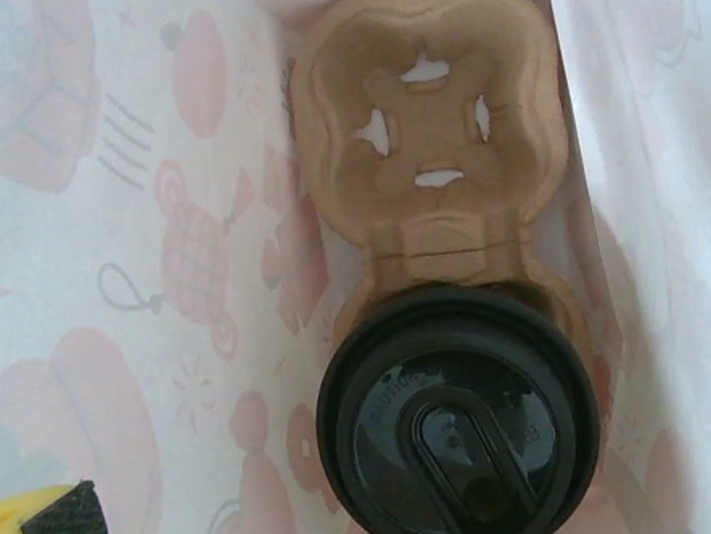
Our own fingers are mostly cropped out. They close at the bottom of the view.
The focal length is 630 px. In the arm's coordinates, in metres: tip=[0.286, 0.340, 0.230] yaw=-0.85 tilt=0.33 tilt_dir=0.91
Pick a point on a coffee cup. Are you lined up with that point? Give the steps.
Coffee cup: pixel (459, 428)
Going straight down, the gripper lands at: (431, 353)
Offset right in the picture ≈ 0.008 m
Offset up in the picture ≈ -0.023 m
Picture right, in the arm's axes = (cos(yaw), sin(yaw)) = (cos(-0.85), sin(-0.85)) = (0.660, -0.751)
Picture up, in the arm's axes = (-sin(yaw), cos(yaw)) = (0.751, 0.660)
Move = offset right × picture right + offset up × picture up = 0.008 × (0.660, -0.751) + (-0.023) × (0.751, 0.660) = (-0.012, -0.021) m
Target = tip + move = (0.286, 0.340) + (-0.012, -0.021) = (0.274, 0.319) m
Distance to move = √((-0.012)² + (-0.021)²) = 0.024 m
Lined up (within 0.02 m)? 0.024 ≥ 0.02, so no
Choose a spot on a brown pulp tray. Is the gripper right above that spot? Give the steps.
Brown pulp tray: pixel (419, 106)
Going straight down, the gripper lands at: (431, 353)
Offset right in the picture ≈ -0.008 m
Offset up in the picture ≈ 0.086 m
Picture right, in the arm's axes = (cos(yaw), sin(yaw)) = (cos(-0.85), sin(-0.85)) = (0.660, -0.751)
Picture up, in the arm's axes = (-sin(yaw), cos(yaw)) = (0.751, 0.660)
Move = offset right × picture right + offset up × picture up = -0.008 × (0.660, -0.751) + 0.086 × (0.751, 0.660) = (0.059, 0.063) m
Target = tip + move = (0.286, 0.340) + (0.059, 0.063) = (0.345, 0.403) m
Distance to move = √(0.059² + 0.063²) = 0.086 m
Lined up (within 0.02 m)? 0.086 ≥ 0.02, so no
